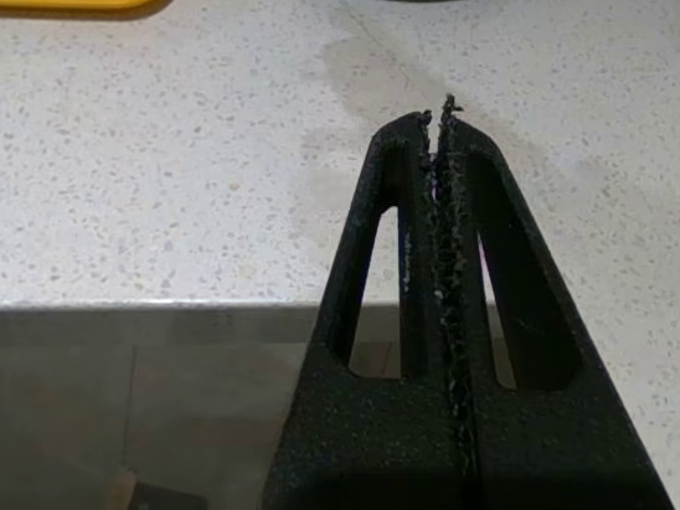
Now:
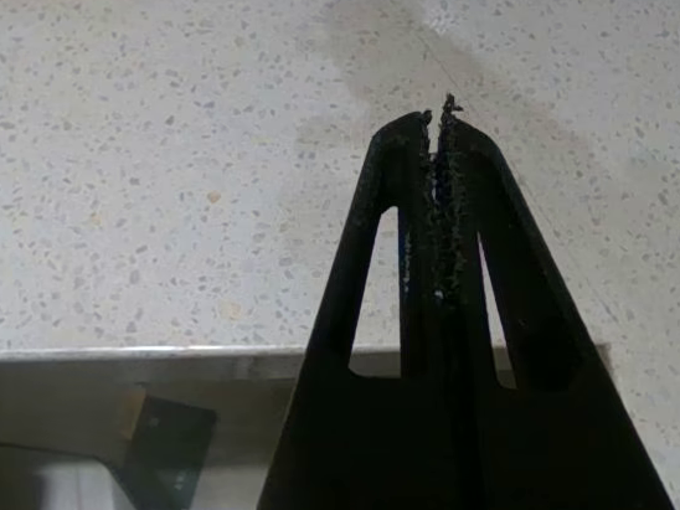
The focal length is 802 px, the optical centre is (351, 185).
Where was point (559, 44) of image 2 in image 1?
[515, 76]
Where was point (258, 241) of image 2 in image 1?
[271, 219]
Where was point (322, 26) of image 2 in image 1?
[321, 61]
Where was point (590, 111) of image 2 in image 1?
[542, 125]
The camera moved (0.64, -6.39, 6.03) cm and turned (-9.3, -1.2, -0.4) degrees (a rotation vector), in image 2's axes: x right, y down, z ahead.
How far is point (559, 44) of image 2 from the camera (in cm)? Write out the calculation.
In image 1: (515, 76)
Lens distortion: small
Without the rotation = (515, 76) rotated by (9.3, 1.2, 0.4) degrees = (540, -60)
Disparity in y = -60 - 44 = -104 px
Pixels from centre = -60 - 185 = -245 px
Depth = (focal length · move down - pixels from centre · move ahead) / disparity = (802 · (-6.39) - (-245) · 6.03) / (-104) = (-5124.78 - (-1477.35)) / (-104) = -3647.43 / (-104) = 35.1 cm
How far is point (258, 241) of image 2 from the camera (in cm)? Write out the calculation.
In image 1: (271, 219)
Lens distortion: small
Without the rotation = (271, 219) rotated by (9.3, 1.2, 0.4) degrees = (288, 88)
Disparity in y = 88 - 241 = -153 px
Pixels from centre = 88 - 185 = -97 px
Depth = (focal length · move down - pixels from centre · move ahead) / disparity = (802 · (-6.39) - (-97) · 6.03) / (-153) = (-5124.78 - (-584.91)) / (-153) = -4539.87 / (-153) = 29.7 cm
